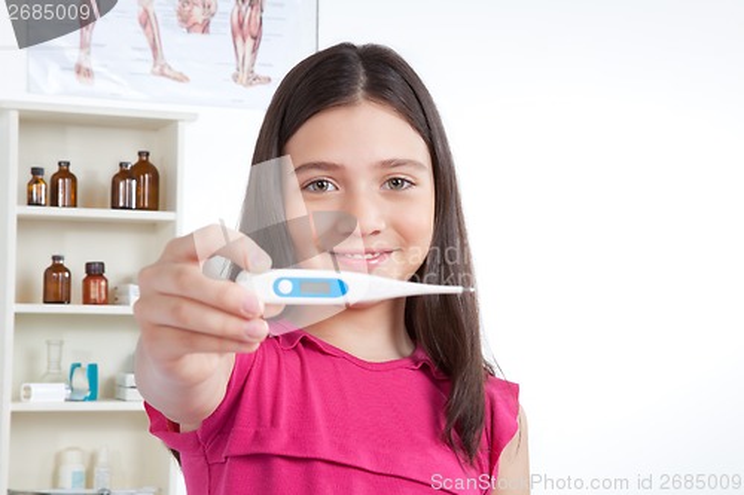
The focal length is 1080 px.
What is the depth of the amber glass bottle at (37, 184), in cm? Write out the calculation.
Endpoints: (37, 166), (37, 206)
True size ~ 9.7 cm
Apparent size = 206 - 166 = 40 px
Depth = focal length * true size / apparent size = 1080 * 9.7 / 40 = 261.9 cm
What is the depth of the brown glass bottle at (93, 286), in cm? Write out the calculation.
Endpoints: (95, 261), (95, 304)
True size ~ 10.6 cm
Apparent size = 304 - 261 = 43 px
Depth = focal length * true size / apparent size = 1080 * 10.6 / 43 = 266.2 cm
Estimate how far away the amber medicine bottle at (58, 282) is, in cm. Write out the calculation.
Endpoints: (57, 254), (56, 303)
True size ~ 12.2 cm
Apparent size = sqrt((57 - 56)**2 + (303 - 254)**2) = 49 px
Depth = focal length * true size / apparent size = 1080 * 12.2 / 49 = 268.9 cm
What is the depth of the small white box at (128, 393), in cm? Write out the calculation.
Endpoints: (115, 395), (141, 396)
True size ~ 6.4 cm
Apparent size = sqrt((141 - 115)**2 + (396 - 395)**2) = 26 px
Depth = focal length * true size / apparent size = 1080 * 6.4 / 26 = 265.8 cm
